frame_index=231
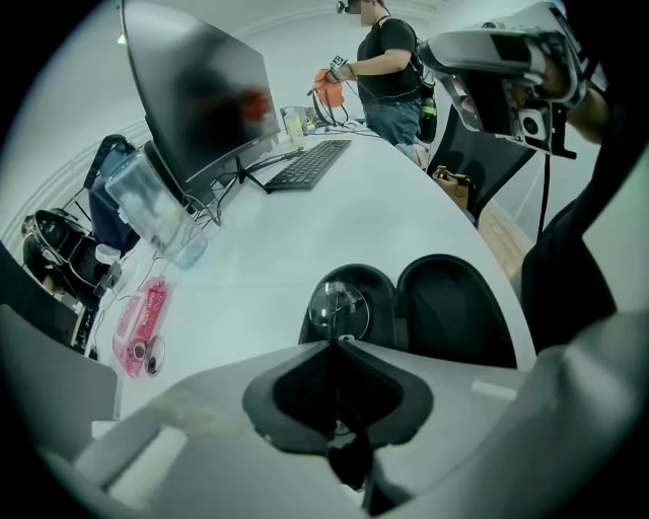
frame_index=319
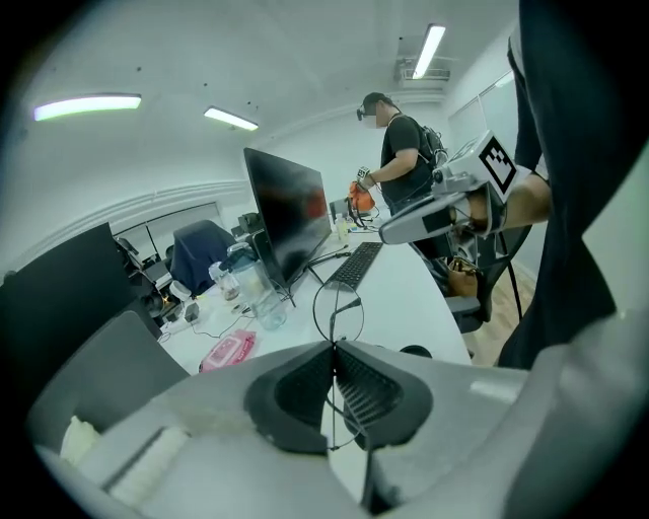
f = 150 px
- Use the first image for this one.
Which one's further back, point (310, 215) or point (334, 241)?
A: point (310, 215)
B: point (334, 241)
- A
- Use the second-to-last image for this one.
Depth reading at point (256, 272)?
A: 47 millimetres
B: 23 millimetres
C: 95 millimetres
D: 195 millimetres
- D
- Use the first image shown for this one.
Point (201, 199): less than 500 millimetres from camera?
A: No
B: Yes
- B
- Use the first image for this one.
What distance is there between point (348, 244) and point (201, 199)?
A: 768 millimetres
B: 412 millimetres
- B
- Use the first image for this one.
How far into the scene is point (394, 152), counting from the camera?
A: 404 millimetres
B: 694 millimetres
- A
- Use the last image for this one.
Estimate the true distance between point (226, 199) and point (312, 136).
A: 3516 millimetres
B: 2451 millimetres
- B
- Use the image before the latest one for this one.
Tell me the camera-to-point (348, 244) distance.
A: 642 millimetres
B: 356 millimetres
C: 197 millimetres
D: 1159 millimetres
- C
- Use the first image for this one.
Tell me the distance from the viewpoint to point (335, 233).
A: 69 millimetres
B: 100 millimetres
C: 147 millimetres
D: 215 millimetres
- D
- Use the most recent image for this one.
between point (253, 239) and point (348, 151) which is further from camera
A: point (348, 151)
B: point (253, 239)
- A
